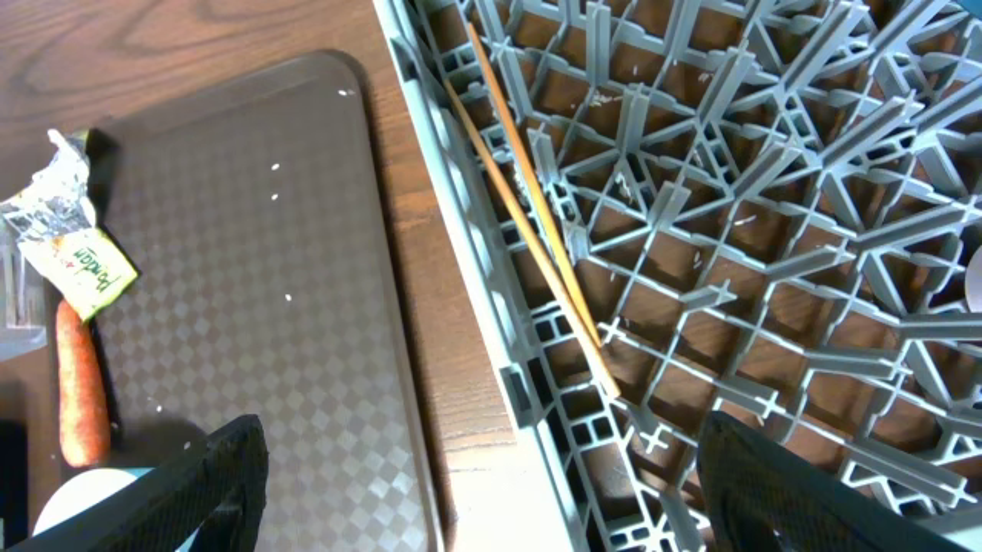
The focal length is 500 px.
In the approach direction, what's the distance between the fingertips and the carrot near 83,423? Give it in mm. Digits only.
217

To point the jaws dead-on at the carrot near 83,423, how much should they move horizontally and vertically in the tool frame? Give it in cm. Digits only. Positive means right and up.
[-30.5, -18.6]

